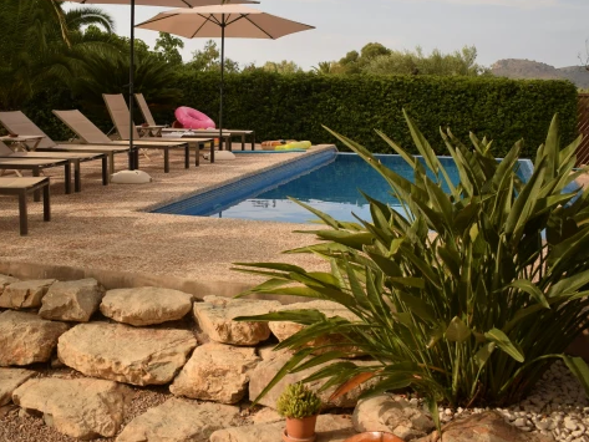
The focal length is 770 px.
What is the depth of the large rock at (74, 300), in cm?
443.8
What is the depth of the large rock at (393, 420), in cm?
328.1
